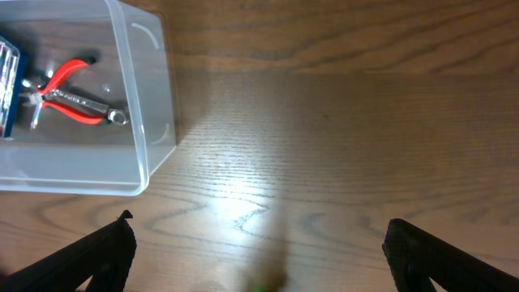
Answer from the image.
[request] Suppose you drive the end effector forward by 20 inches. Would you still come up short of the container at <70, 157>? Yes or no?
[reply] No.
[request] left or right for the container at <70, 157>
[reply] Left.
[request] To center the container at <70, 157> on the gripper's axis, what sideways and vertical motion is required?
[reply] Left: 9.9 inches, then down: 3.6 inches.
